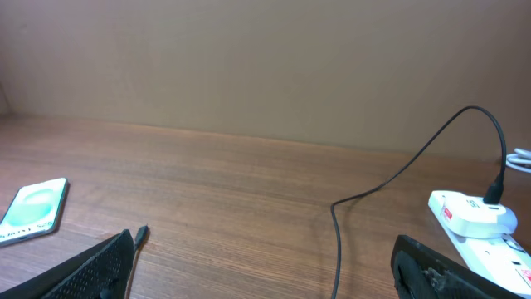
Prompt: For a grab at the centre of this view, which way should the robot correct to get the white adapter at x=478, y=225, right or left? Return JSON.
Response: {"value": "right"}

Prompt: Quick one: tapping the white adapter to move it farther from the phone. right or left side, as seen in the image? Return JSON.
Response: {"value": "left"}

